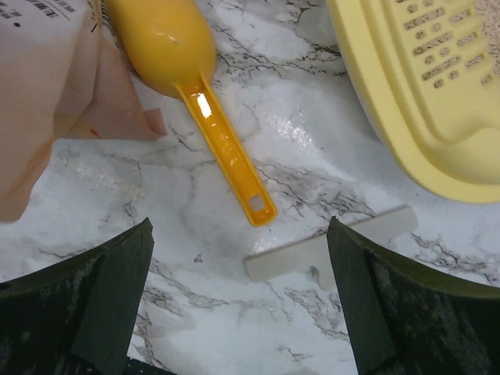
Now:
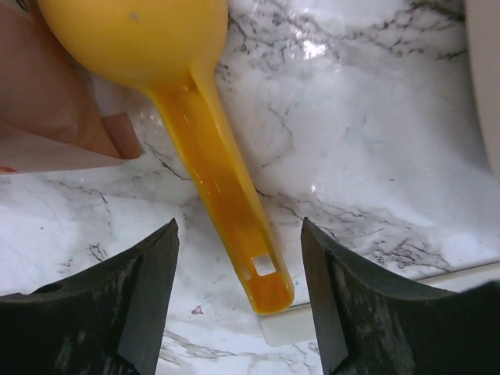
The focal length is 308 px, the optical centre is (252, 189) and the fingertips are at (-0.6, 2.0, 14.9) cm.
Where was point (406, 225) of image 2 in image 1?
[338, 180]
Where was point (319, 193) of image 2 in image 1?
[278, 158]
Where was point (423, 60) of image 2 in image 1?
[326, 76]
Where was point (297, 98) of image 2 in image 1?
[259, 98]
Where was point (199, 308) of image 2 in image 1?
[200, 256]
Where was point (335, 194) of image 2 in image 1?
[288, 158]
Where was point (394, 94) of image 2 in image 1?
[314, 95]
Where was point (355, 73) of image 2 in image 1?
[290, 83]
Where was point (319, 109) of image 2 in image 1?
[273, 104]
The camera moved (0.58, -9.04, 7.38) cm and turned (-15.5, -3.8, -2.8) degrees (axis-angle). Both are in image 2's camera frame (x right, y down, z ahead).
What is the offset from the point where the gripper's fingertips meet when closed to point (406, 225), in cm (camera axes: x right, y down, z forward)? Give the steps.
Same point in image 1: (338, 180)
Lens distortion: small
With the camera's turn undone = (338, 180) rotated by (15.5, 3.8, 2.8) degrees = (367, 98)
Shift in y = 98 - 225 = -127 px
Pixels from centre = 98 - 189 = -91 px
Depth = (focal length · move down - pixels from centre · move ahead) / shift = (308 · (-9.04) - (-91) · 7.38) / (-127) = (-2784.32 - (-671.58)) / (-127) = -2112.74 / (-127) = 16.6 cm
Right of the camera = (x - centre x) · depth / focal length = (406 - 252) · 16.6 / 308 = 8.3 cm
Down from the camera = (y - centre y) · depth / focal length = (225 - 189) · 16.6 / 308 = 1.9 cm
From the fingertips = (right, down, depth) - fingertips = (8.3, 1.9, 16.6) - (-0.6, 2.0, 14.9) = (8.9, -0.1, 1.7) cm
Would the fingertips close on that exact spot? no
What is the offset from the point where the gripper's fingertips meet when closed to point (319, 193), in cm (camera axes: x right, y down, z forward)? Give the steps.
Same point in image 1: (278, 158)
Lens distortion: small
With the camera's turn undone = (278, 158) rotated by (15.5, 3.8, 2.8) degrees = (305, 71)
Shift in y = 71 - 193 = -122 px
Pixels from centre = 71 - 189 = -118 px
Depth = (focal length · move down - pixels from centre · move ahead) / shift = (308 · (-9.04) - (-118) · 7.38) / (-122) = (-2784.32 - (-870.84)) / (-122) = -1913.48 / (-122) = 15.7 cm
Right of the camera = (x - centre x) · depth / focal length = (319 - 252) · 15.7 / 308 = 3.4 cm
Down from the camera = (y - centre y) · depth / focal length = (193 - 189) · 15.7 / 308 = 0.2 cm
From the fingertips = (right, down, depth) - fingertips = (3.4, 0.2, 15.7) - (-0.6, 2.0, 14.9) = (4.0, -1.8, 0.8) cm
Would the fingertips close on that exact spot? no
